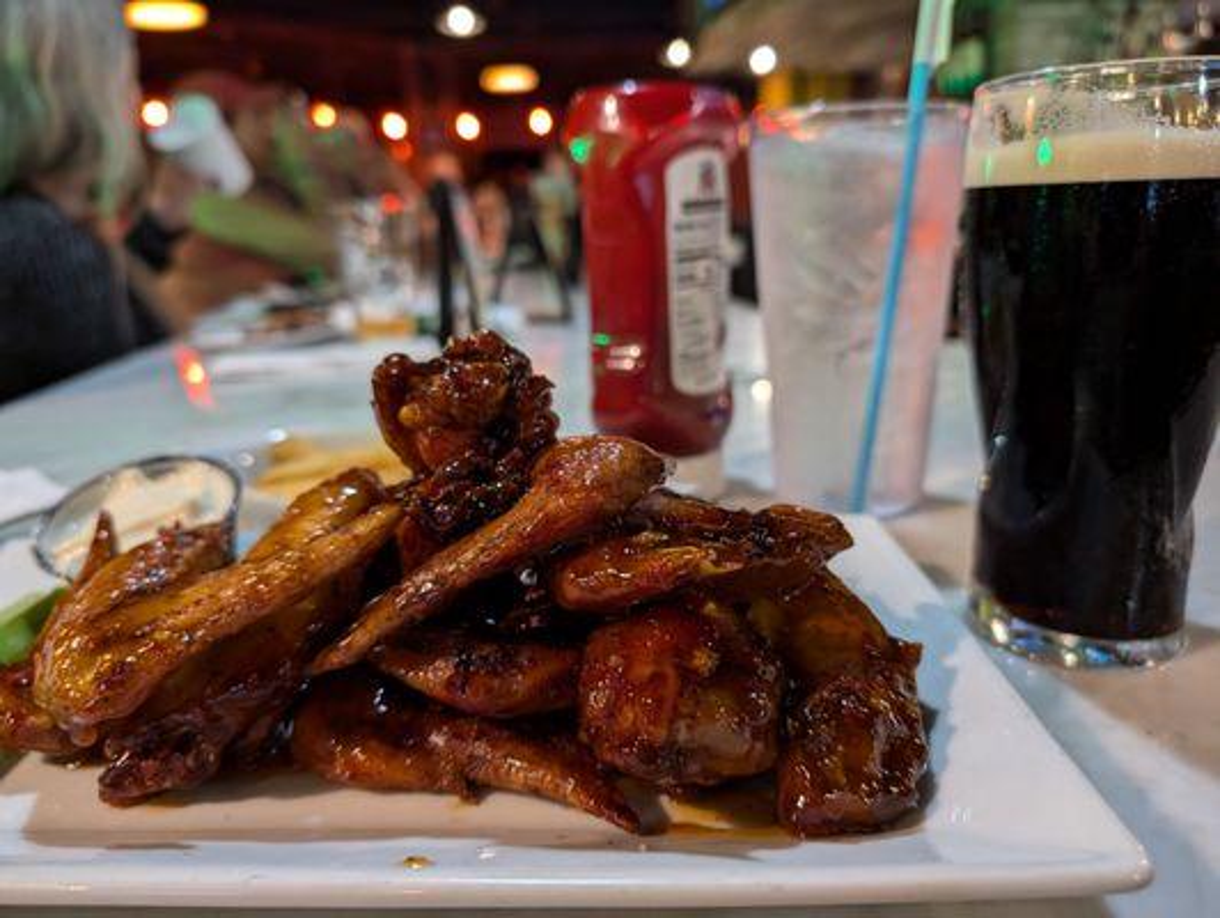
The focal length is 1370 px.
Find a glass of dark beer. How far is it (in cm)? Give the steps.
Position in the image: (1092, 352)
Edges: (1083, 664), (1101, 67)
Apparent span = √((1101 - 1083)² + (664 - 67)²) = 597 px
Real span ≈ 16.5 cm
Distance = focal length · real span / apparent span = 1370 · 16.5 / 597 = 37.9 cm
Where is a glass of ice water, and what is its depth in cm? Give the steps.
Position in the image: (842, 290)
Edges: (847, 506), (856, 106)
Apparent span = √((856 - 847)² + (506 - 106)²) = 400 px
Real span ≈ 14.4 cm
Distance = focal length · real span / apparent span = 1370 · 14.4 / 400 = 49.3 cm
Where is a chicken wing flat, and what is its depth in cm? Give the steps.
Position in the image: (182, 620)
Edges: (35, 694), (397, 519)
Apparent span = √((397 - 35)² + (694 - 519)²) = 402 px
Real span ≈ 9.4 cm
Distance = focal length · real span / apparent span = 1370 · 9.4 / 402 = 32.0 cm
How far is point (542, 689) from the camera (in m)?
0.33
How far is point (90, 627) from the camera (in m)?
0.32
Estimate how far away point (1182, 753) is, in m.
0.34
